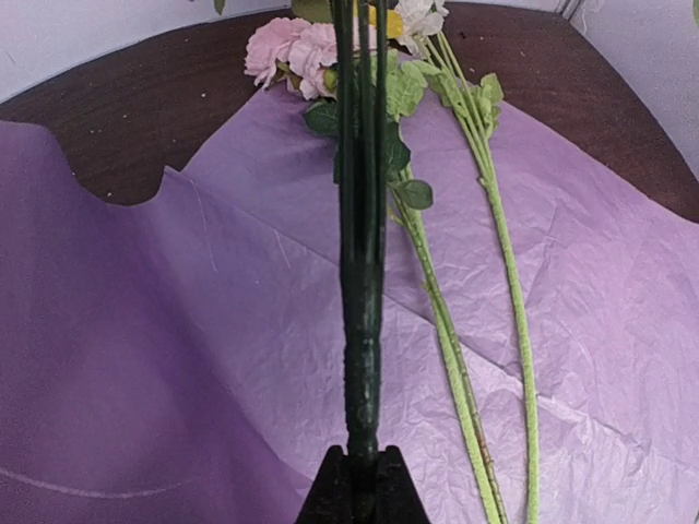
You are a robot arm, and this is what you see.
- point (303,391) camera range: 208 mm
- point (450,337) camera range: 223 mm
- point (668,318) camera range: 263 mm
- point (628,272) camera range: 279 mm
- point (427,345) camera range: 226 mm
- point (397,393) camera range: 213 mm
